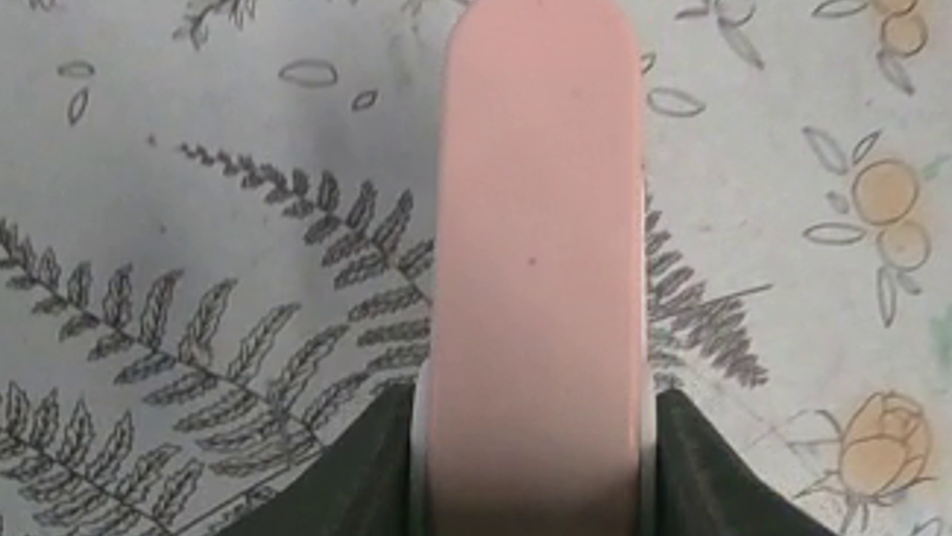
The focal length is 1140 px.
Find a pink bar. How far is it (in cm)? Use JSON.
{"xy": [537, 338], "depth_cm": 11.8}
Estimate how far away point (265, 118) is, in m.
0.173
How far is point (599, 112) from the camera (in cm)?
12.2
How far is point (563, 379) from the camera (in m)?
0.118
